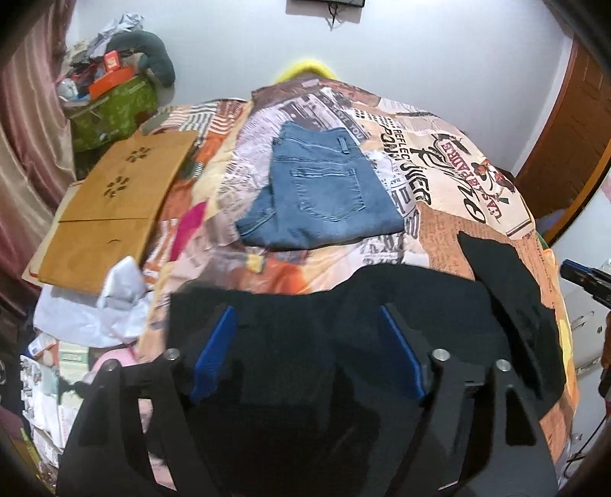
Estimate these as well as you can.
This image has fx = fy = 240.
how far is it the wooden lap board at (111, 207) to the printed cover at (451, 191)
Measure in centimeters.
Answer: 70.3 cm.
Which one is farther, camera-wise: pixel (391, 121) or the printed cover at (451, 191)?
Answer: Pixel (391, 121).
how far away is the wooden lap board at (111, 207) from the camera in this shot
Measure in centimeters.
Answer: 37.6 cm.
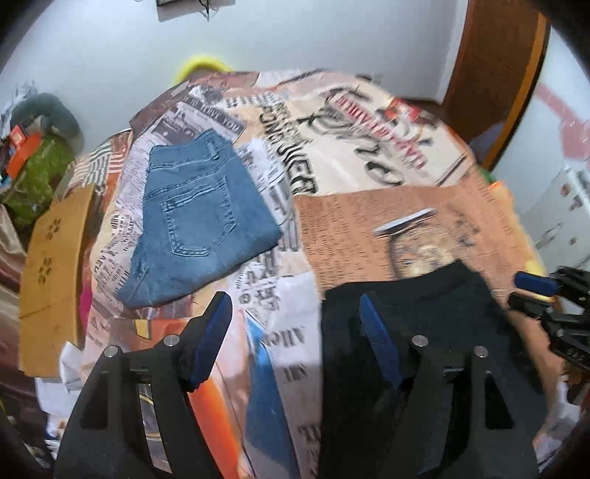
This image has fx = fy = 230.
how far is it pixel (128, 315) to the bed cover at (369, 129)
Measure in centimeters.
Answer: 54.4 cm.
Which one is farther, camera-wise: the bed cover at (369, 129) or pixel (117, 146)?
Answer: Pixel (117, 146).
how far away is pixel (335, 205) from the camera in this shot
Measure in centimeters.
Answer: 29.7 cm.
